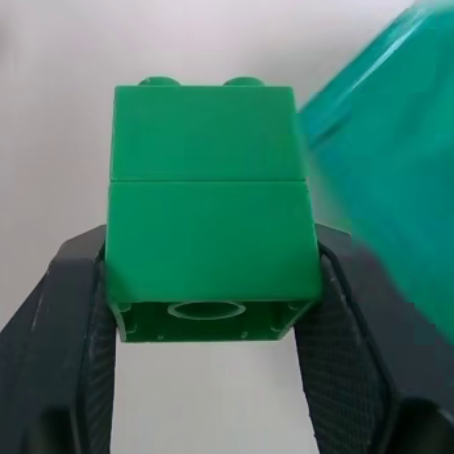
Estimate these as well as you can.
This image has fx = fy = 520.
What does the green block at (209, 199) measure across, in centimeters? 3.2
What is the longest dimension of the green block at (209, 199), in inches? 1.9
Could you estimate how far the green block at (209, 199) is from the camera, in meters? 0.084
